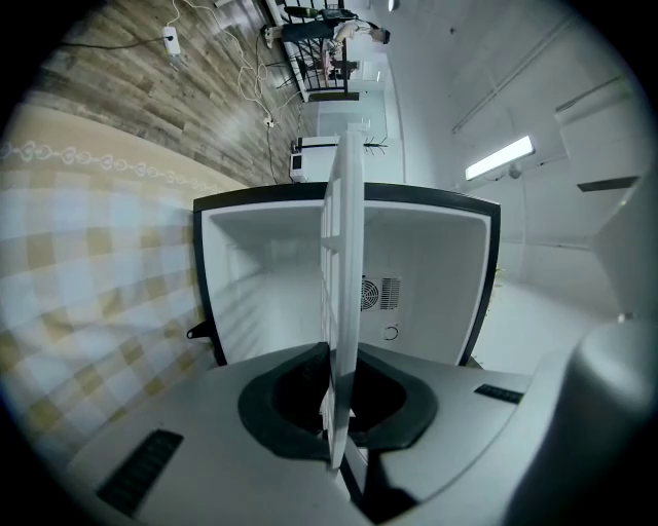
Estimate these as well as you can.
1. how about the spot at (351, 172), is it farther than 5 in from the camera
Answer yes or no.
no
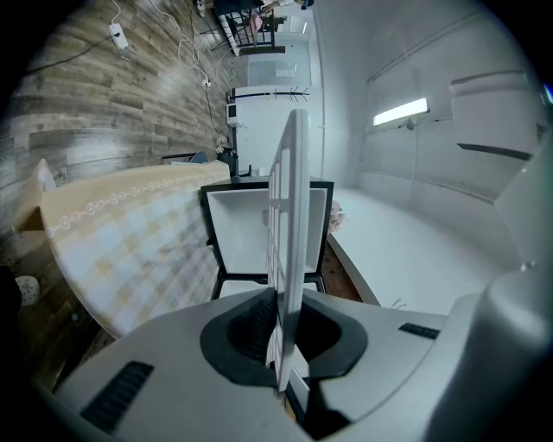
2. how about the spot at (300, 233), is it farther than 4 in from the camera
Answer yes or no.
no
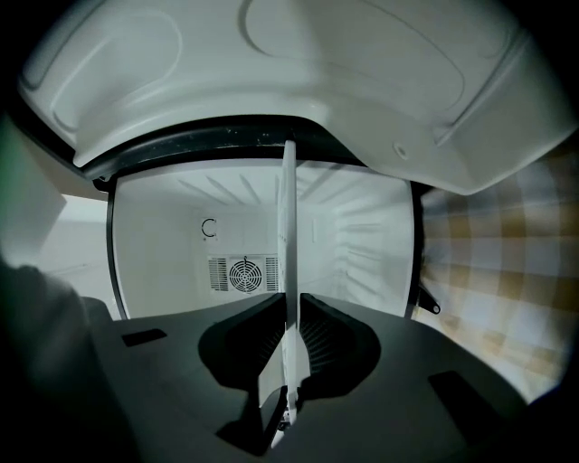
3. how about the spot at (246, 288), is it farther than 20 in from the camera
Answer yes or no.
no
